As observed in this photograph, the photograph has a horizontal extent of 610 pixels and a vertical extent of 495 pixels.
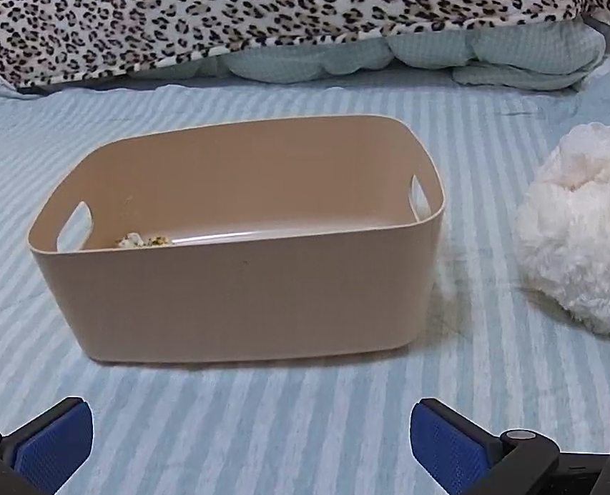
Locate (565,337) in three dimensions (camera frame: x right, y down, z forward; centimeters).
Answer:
(21.3, 7.0, 39.6)

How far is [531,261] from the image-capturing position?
0.39 m

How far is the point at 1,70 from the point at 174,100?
16.94 inches

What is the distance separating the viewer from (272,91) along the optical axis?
0.89 metres

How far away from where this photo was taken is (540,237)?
1.276 ft

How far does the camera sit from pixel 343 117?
1.596 feet

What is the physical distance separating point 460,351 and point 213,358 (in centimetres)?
18.7

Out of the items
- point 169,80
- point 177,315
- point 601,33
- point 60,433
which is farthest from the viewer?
point 169,80

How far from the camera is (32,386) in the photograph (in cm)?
37.7

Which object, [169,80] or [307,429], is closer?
[307,429]

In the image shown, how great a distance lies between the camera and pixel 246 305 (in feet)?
1.15

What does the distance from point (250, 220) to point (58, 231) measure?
7.78 inches

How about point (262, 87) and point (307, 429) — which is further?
point (262, 87)

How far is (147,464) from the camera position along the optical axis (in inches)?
12.76

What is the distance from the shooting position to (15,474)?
0.233 feet

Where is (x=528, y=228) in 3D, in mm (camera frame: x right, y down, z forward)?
(178, -17, 400)

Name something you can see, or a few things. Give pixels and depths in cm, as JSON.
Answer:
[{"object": "fluffy white toy", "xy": [606, 238], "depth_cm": 37.5}, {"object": "bin", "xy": [234, 309], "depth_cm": 35.3}]

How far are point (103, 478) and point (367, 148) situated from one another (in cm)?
36.3
